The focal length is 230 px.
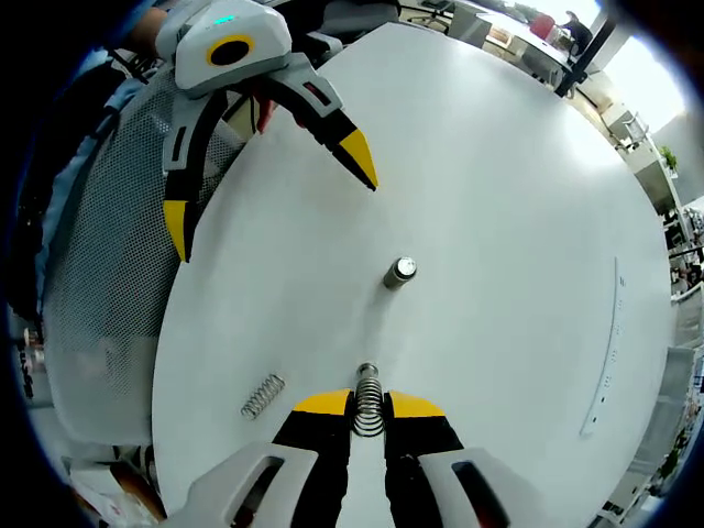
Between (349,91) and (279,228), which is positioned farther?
(349,91)

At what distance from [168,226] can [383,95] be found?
0.953 feet

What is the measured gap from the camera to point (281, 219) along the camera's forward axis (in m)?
0.205

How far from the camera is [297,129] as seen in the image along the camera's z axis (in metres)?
0.224

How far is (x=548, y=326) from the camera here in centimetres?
19.5

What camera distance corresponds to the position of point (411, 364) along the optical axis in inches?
7.39

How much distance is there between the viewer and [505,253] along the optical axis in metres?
0.206

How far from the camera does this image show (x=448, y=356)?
18.9cm

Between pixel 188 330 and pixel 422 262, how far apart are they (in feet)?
0.788

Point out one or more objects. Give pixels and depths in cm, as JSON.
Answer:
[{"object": "spring", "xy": [367, 399], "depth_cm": 10.1}]

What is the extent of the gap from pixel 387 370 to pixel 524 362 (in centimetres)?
14.7

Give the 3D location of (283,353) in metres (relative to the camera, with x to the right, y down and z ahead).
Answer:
(-0.068, 0.064, 0.186)

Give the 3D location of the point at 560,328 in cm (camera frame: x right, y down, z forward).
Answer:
(23.1, 5.7, 19.5)

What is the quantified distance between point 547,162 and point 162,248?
53.4 centimetres

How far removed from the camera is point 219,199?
0.207 meters

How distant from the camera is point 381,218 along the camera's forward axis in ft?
0.681

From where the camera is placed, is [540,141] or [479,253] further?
[540,141]

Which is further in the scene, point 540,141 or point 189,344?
point 540,141
